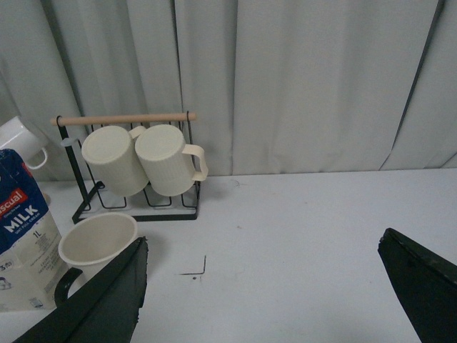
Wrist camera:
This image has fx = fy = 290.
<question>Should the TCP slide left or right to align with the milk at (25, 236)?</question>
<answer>Left, that's it.</answer>
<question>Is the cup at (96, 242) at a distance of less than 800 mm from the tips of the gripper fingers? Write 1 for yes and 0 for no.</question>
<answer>1</answer>
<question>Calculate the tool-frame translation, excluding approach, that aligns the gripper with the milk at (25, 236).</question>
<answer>It's 23.2 cm left and 14.4 cm down.</answer>
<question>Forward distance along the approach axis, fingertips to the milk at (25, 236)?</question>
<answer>Something like 15.7 cm.</answer>
